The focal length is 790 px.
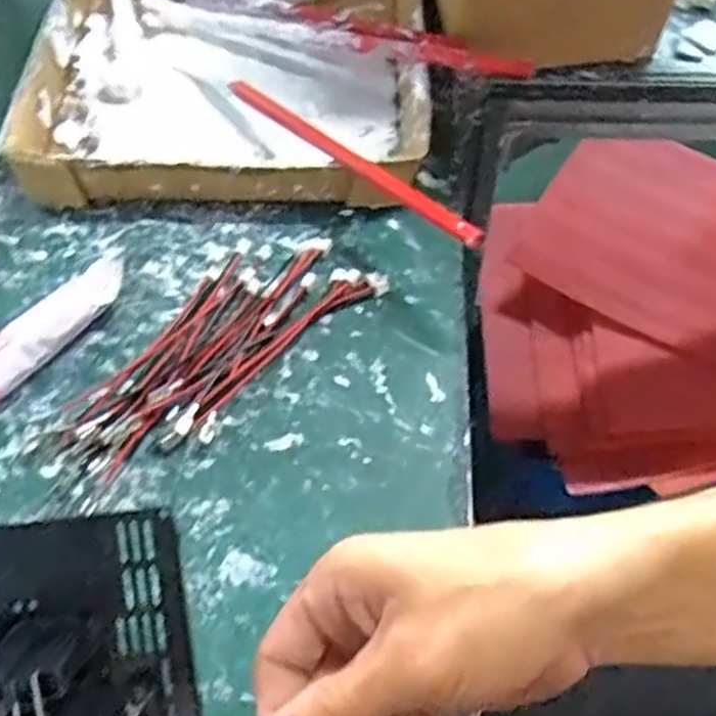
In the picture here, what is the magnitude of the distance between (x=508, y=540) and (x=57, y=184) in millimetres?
321

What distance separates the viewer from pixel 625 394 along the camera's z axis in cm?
90.2

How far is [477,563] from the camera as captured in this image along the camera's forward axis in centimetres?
26.0

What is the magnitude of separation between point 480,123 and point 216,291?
25.6 cm

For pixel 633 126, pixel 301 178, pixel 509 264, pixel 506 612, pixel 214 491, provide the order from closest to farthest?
pixel 506 612, pixel 214 491, pixel 301 178, pixel 633 126, pixel 509 264

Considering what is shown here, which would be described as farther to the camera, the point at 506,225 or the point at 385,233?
the point at 506,225

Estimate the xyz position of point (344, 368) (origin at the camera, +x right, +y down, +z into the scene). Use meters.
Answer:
(-0.007, 0.005, 0.407)

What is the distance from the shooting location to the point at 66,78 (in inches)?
20.21

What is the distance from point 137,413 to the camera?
0.38 metres

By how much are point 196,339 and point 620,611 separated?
0.24 m

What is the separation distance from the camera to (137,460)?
0.38 meters

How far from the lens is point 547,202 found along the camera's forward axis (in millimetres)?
1019

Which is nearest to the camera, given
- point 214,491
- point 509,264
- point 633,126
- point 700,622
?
point 700,622

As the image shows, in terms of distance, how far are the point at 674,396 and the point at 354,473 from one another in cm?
60.4

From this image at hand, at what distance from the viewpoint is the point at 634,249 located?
39.16 inches

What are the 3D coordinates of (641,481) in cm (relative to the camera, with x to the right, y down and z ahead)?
(30.2, 13.1, 84.0)

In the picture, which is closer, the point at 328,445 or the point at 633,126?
the point at 328,445

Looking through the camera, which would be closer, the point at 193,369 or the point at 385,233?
the point at 193,369

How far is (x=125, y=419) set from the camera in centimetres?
37.6

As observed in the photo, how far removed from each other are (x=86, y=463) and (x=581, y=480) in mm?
619

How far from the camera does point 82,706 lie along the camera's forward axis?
30.5 cm

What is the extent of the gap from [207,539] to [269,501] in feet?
0.11

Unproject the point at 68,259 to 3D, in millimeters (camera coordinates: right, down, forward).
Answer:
(-164, -56, 444)
